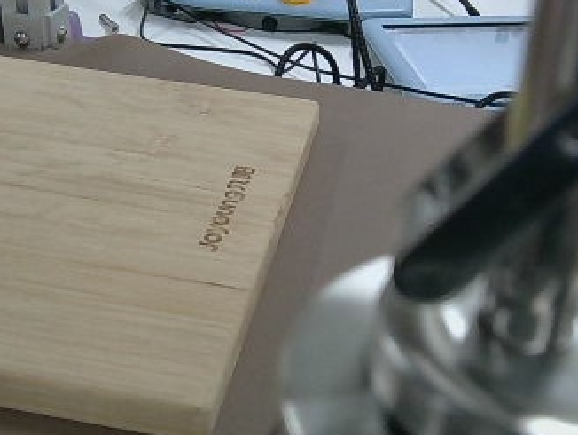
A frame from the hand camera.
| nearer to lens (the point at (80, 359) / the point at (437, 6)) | The point at (80, 359). |
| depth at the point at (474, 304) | 0.159 metres. |
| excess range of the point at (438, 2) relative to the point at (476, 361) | 0.818 metres. |
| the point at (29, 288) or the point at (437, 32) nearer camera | The point at (29, 288). |
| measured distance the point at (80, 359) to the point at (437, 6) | 0.775 metres. |
